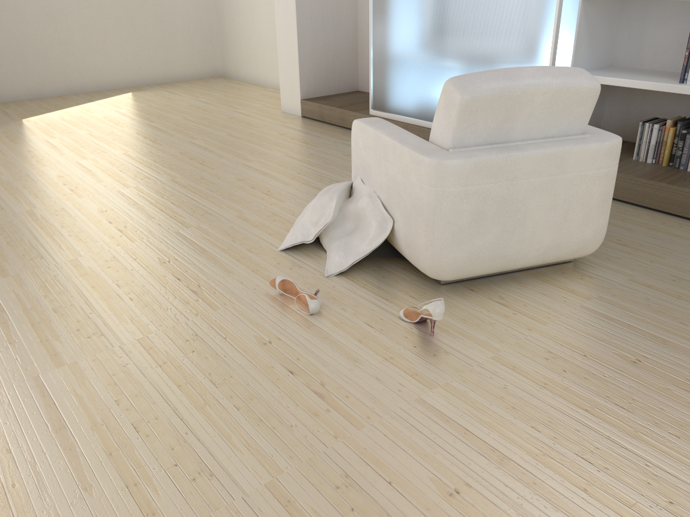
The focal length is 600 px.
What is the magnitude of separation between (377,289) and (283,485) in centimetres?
110

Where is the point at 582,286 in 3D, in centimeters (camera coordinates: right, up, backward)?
(99, -12, -250)

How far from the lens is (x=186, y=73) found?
313 inches

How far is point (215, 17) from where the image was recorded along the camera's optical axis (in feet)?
26.1

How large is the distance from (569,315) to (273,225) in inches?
62.5

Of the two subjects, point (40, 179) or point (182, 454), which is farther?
point (40, 179)

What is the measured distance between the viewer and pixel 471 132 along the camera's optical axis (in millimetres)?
2291

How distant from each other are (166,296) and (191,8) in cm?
637

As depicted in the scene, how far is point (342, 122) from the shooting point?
5.24m

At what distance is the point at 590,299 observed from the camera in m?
2.40

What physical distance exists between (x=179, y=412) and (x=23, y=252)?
5.38 feet

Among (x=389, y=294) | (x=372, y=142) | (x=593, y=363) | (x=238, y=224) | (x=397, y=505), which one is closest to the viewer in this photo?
(x=397, y=505)

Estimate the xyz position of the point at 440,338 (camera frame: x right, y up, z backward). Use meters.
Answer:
(0.35, -0.29, -2.16)

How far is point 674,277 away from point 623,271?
7.9 inches

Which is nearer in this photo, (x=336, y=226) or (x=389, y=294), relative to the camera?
(x=389, y=294)

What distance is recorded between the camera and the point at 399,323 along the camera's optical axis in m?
2.26

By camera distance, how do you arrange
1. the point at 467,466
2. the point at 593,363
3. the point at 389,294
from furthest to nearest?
the point at 389,294, the point at 593,363, the point at 467,466

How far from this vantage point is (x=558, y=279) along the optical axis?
257cm

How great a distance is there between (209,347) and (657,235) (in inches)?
88.0

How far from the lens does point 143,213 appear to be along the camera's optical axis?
11.2 ft

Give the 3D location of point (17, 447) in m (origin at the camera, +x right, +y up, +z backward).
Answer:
(-0.93, -0.54, -1.70)

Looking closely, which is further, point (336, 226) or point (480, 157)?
point (336, 226)

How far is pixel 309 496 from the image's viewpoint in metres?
1.51
